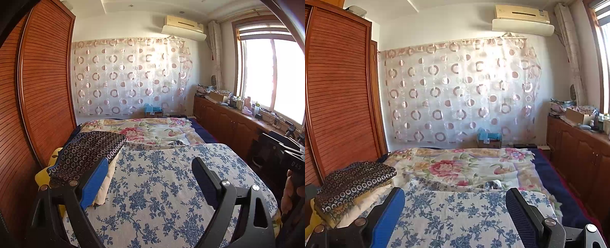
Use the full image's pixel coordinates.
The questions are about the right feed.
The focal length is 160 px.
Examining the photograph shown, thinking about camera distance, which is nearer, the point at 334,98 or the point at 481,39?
the point at 334,98

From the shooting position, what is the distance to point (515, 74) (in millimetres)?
1937

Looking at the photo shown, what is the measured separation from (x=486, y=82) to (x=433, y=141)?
107.8cm

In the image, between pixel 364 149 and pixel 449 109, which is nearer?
pixel 364 149

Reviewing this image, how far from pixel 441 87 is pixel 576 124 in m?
1.676

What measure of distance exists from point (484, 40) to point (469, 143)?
4.656 feet

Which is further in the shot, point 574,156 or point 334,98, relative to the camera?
point 574,156

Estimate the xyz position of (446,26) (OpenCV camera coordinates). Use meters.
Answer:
(-0.146, -1.372, 1.955)

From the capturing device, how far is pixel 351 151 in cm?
99.0

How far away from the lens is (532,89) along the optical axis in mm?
1931

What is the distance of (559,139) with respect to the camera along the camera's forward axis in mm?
1637

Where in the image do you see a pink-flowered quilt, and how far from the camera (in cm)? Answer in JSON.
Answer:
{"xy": [462, 166], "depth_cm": 121.4}

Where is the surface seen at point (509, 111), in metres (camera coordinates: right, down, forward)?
(0.672, -0.182, 2.037)

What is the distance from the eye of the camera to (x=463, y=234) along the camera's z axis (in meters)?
0.285

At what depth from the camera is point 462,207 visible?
378 mm

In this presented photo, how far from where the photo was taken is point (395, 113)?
222.6 cm

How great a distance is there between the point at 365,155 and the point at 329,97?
1.900ft

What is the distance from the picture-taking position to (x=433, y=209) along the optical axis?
14.91 inches
